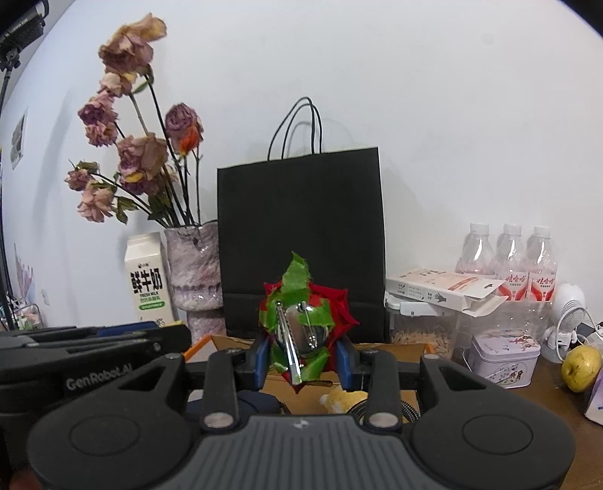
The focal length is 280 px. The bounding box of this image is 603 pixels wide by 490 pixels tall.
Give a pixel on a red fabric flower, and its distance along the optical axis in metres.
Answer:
(307, 320), 0.131 metres

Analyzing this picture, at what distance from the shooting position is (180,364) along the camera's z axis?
85 mm

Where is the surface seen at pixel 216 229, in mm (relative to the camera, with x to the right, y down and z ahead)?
(-144, -71, 450)

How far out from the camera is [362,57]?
382 millimetres

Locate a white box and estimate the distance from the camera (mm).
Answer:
[444,288], 320 mm

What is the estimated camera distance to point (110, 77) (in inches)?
11.57

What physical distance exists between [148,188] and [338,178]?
282 millimetres

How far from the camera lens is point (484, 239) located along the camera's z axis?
369 mm

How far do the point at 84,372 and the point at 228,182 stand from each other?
1.241ft

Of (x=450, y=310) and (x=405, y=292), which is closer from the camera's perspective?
(x=450, y=310)

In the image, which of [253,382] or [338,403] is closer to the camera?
[253,382]

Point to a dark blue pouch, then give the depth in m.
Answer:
(260, 403), 0.296 m

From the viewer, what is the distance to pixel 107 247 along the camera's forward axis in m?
0.706

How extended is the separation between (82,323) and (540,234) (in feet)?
4.755

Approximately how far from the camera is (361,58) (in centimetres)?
38.3

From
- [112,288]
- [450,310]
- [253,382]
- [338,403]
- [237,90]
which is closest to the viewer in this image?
[253,382]

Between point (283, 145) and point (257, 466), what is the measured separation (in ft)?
1.640

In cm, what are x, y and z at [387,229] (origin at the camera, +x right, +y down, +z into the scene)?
(14.2, -7.2, 45.1)

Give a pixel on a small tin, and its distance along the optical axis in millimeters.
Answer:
[505, 356], 296 millimeters

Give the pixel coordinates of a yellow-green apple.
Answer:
(580, 367)

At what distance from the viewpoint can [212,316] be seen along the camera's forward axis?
0.480 metres

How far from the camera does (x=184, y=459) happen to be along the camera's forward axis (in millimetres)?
41
